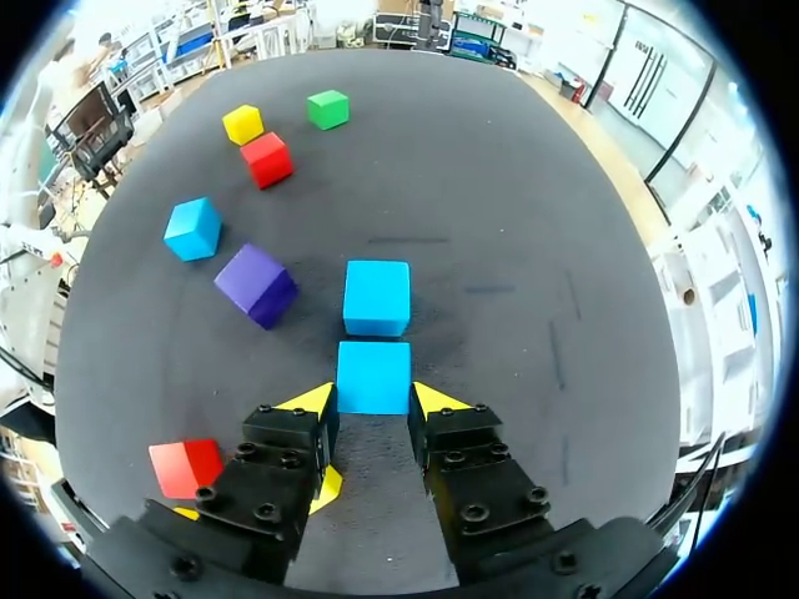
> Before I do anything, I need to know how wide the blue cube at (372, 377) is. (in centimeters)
2.9 cm.
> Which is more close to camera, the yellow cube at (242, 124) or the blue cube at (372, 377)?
The blue cube.
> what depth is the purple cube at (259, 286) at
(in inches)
4.7 in.
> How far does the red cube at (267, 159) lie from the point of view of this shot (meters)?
0.165 m.
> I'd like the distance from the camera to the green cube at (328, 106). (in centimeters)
19.9 cm.
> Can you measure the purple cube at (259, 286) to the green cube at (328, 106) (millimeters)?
188 mm.
